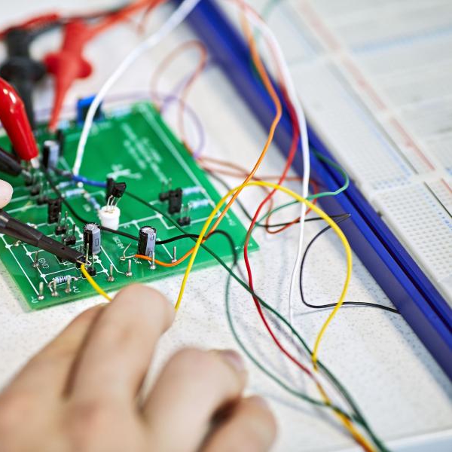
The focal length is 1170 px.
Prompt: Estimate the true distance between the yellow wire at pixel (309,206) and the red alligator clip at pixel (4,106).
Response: 10.8 centimetres.

